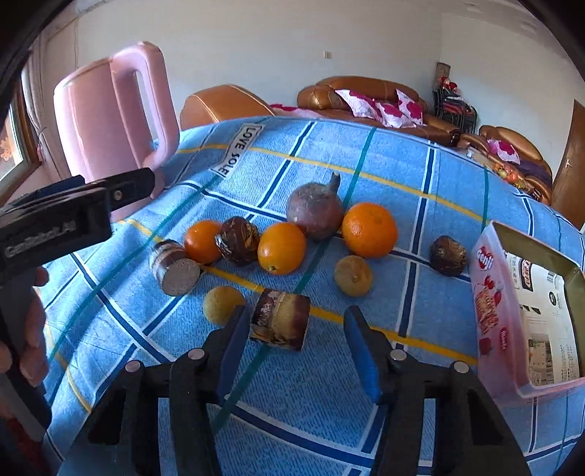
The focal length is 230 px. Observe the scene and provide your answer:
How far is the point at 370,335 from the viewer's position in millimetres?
85

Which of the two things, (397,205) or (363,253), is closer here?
(363,253)

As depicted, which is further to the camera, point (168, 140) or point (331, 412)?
point (168, 140)

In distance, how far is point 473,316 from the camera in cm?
13.3

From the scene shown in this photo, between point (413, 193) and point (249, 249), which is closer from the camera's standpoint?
point (249, 249)

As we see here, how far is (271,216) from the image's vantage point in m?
0.216

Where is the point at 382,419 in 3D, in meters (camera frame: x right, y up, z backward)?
(0.048, -0.091, -0.090)

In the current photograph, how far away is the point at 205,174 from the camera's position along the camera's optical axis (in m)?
0.253

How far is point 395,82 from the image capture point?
2262mm

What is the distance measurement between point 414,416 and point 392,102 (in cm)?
301.4

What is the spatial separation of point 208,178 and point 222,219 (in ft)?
0.246

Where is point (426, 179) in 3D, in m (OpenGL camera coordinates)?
(0.144, 0.080, -0.207)

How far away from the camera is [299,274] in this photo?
0.169 metres

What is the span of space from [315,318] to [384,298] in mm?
52

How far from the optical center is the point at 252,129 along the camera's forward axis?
274 millimetres

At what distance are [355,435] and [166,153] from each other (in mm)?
303

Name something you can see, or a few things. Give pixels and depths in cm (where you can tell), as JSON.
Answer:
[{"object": "stem", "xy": [335, 181], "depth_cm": 16.2}, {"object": "open pink tin", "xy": [527, 314]}, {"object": "blue checked cloth", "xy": [380, 175], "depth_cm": 22.0}]

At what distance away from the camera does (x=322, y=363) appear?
120 millimetres
